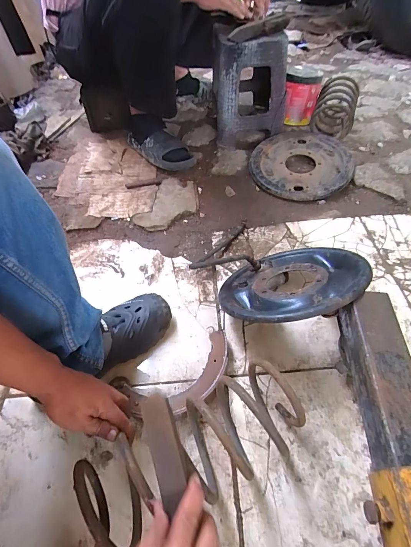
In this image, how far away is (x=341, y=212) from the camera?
0.809 m

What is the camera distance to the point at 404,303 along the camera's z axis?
2.079 ft

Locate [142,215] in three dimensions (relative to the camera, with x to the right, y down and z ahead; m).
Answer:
(-0.173, -0.159, 0.844)

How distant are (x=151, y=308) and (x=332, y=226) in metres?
0.511

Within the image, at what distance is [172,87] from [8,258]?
27.87 inches

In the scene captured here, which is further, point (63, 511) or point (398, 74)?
point (398, 74)

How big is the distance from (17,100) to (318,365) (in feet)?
5.329

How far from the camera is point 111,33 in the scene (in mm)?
706

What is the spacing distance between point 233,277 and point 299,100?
725 mm

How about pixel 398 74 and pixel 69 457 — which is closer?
pixel 69 457

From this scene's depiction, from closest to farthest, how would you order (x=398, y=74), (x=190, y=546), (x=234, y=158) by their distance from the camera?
(x=190, y=546) < (x=234, y=158) < (x=398, y=74)

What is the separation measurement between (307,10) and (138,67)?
80.18 inches

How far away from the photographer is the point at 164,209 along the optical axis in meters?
0.848

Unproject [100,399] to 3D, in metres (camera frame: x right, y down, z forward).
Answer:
(-0.144, 0.172, 0.424)

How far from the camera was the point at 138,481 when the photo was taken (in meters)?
0.364

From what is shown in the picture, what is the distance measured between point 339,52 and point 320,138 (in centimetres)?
92.0

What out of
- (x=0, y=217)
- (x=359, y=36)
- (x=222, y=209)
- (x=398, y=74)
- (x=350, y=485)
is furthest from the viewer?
(x=359, y=36)

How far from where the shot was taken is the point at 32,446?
51.5cm

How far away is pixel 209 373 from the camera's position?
0.553 meters

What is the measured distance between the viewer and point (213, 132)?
1.125 metres

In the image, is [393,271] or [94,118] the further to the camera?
[94,118]

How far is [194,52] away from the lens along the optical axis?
1.105m

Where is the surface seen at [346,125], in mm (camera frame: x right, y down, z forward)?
(454, -476, 970)
